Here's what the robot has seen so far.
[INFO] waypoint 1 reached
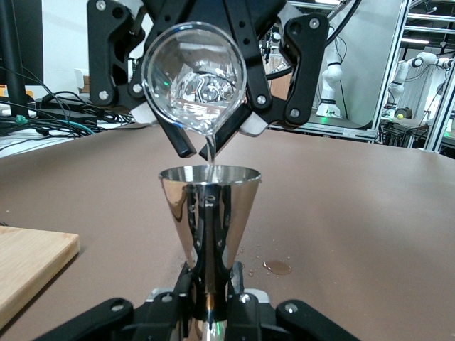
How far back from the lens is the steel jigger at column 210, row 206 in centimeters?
11.2
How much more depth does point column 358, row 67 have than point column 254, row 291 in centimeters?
204.8
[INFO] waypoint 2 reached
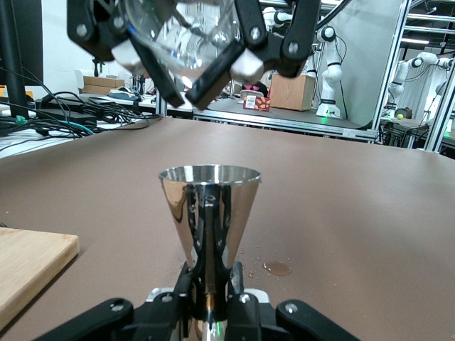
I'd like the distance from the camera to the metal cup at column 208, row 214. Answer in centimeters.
11.0
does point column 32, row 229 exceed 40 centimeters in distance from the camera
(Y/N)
N.
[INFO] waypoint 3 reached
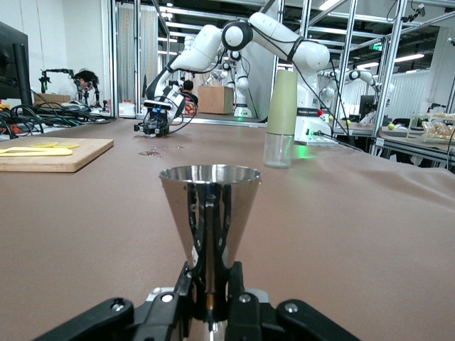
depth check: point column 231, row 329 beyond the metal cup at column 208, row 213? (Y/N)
N.
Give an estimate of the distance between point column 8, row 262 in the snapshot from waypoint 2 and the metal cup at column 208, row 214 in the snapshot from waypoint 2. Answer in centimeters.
20.9
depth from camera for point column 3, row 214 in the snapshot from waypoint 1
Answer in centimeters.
32.1
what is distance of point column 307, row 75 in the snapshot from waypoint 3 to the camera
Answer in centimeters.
113.9
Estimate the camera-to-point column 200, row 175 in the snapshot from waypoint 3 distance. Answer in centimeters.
14.9
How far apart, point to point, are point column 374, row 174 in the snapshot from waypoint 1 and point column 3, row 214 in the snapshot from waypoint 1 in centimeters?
72.7
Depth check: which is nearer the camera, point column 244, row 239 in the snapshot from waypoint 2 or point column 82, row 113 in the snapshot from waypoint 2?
point column 244, row 239 in the snapshot from waypoint 2
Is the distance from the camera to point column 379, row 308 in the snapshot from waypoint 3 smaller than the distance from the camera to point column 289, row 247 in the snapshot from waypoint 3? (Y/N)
Y.
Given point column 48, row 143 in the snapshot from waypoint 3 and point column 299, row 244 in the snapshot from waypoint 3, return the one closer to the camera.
point column 299, row 244 in the snapshot from waypoint 3
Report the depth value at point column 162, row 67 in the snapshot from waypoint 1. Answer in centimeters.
14.7
